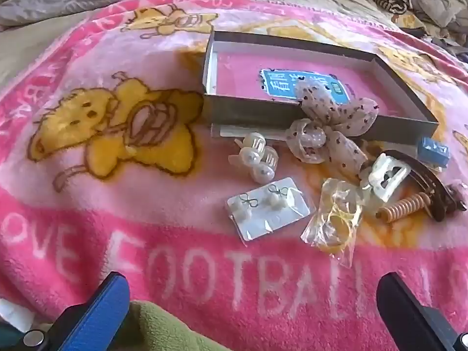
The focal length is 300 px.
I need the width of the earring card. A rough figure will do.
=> 0.04 m
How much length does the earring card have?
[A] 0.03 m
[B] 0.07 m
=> [B]
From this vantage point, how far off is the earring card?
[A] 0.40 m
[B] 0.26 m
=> [B]
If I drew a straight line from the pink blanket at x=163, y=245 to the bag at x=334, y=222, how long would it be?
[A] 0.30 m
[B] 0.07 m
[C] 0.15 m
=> [C]
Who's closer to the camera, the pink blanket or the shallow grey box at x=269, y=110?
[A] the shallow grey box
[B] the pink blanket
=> [B]
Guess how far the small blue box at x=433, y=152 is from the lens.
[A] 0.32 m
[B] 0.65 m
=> [A]
